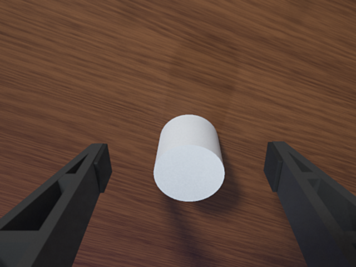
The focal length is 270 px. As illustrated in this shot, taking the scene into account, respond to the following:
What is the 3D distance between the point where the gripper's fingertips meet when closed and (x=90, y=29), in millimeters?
76

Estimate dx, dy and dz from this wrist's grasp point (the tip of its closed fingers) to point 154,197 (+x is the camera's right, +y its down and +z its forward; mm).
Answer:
(-19, 32, 64)

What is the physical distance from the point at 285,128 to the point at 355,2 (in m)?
0.066

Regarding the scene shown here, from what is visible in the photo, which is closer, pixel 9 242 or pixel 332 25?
pixel 9 242

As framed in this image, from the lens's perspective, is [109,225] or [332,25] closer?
[332,25]

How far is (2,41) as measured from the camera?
132 millimetres

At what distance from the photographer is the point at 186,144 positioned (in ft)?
0.392

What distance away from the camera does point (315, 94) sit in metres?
0.139

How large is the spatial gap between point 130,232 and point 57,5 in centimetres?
15.2

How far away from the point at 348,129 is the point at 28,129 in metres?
0.182

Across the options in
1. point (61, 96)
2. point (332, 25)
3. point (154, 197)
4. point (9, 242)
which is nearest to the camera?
point (9, 242)

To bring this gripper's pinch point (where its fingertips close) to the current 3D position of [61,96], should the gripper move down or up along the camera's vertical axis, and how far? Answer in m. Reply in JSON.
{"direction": "up", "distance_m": 0.030}

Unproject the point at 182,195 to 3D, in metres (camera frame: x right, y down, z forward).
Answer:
(0.002, 0.031, 0.134)

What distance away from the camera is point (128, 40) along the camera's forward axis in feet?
0.424

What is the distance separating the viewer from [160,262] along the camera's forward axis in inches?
8.30

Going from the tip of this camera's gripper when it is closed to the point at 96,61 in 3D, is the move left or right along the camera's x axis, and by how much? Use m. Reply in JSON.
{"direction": "left", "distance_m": 0.045}

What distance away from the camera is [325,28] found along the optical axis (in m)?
0.123

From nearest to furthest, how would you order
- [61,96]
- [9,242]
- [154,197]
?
[9,242], [61,96], [154,197]

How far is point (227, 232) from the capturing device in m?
0.191

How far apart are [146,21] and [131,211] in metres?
0.123

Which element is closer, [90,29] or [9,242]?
[9,242]

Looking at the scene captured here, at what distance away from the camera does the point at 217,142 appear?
0.454 feet

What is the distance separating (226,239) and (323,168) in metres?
0.084

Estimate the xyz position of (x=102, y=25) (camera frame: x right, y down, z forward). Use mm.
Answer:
(-36, -51, 126)

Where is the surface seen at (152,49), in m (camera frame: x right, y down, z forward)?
(-0.013, -0.041, 0.131)

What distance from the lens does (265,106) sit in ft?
0.471

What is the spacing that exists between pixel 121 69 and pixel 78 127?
0.044m
